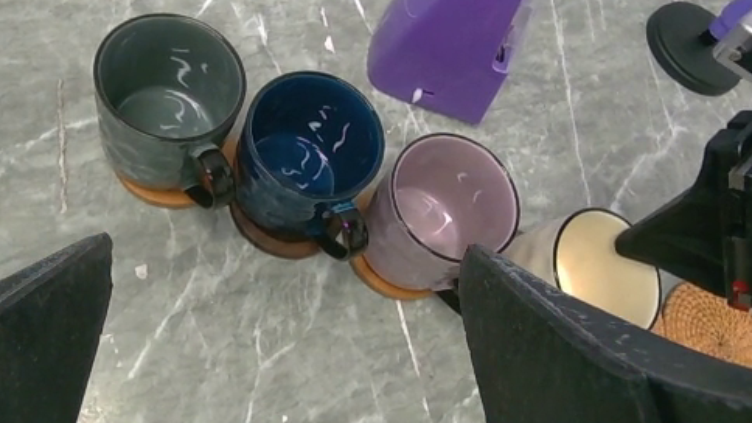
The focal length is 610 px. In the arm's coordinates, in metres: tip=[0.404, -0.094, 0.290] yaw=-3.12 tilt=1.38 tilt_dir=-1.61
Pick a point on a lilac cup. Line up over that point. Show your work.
Lilac cup: at (446, 198)
Spot straight below the gripper: (182, 406)
Error right in the image ~ 0.171 m
Error up in the image ~ 0.145 m
Image right, in the arm's axes = (cos(yaw), sin(yaw)) = (cos(-3.12), sin(-3.12)) = (-1.000, -0.022)
Image up, in the arm's axes = (-sin(yaw), cos(yaw)) = (0.022, -1.000)
Move = error right * image right + error up * image up = 0.171 * (-1.000, -0.022) + 0.145 * (0.022, -1.000) = (-0.168, -0.149) m
Target = tip + move = (0.404, -0.094) + (-0.168, -0.149) = (0.236, -0.243) m
Length of the move = sqrt((-0.168)**2 + (-0.149)**2) = 0.225 m
Already lined up (within 0.02 m)? 0.225 >= 0.02, so no
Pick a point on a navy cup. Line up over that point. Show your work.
Navy cup: at (313, 132)
Spot straight below the gripper: (182, 406)
Error right in the image ~ 0.068 m
Error up in the image ~ 0.181 m
Image right, in the arm's axes = (cos(yaw), sin(yaw)) = (cos(-3.12), sin(-3.12)) = (-1.000, -0.022)
Image up, in the arm's axes = (-sin(yaw), cos(yaw)) = (0.022, -1.000)
Move = error right * image right + error up * image up = 0.068 * (-1.000, -0.022) + 0.181 * (0.022, -1.000) = (-0.064, -0.182) m
Target = tip + move = (0.404, -0.094) + (-0.064, -0.182) = (0.340, -0.276) m
Length of the move = sqrt((-0.064)**2 + (-0.182)**2) = 0.193 m
Already lined up (within 0.02 m)? 0.193 >= 0.02, so no
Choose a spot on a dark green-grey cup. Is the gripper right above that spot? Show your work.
Dark green-grey cup: at (167, 73)
Spot straight below the gripper: (182, 406)
Error right in the image ~ -0.038 m
Error up in the image ~ 0.207 m
Image right, in the arm's axes = (cos(yaw), sin(yaw)) = (cos(-3.12), sin(-3.12)) = (-1.000, -0.022)
Image up, in the arm's axes = (-sin(yaw), cos(yaw)) = (0.022, -1.000)
Move = error right * image right + error up * image up = -0.038 * (-1.000, -0.022) + 0.207 * (0.022, -1.000) = (0.043, -0.206) m
Target = tip + move = (0.404, -0.094) + (0.043, -0.206) = (0.447, -0.300) m
Length of the move = sqrt(0.043**2 + (-0.206)**2) = 0.210 m
Lined up (within 0.02 m)? 0.210 >= 0.02, so no
